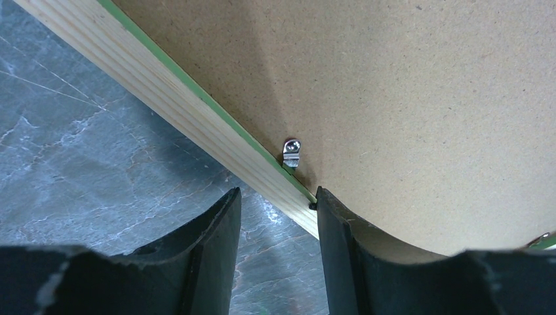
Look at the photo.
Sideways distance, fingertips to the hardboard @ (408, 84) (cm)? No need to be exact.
6 cm right.
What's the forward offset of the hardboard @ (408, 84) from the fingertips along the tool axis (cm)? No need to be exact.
2 cm forward.
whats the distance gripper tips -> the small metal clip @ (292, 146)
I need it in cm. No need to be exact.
The gap is 3 cm.
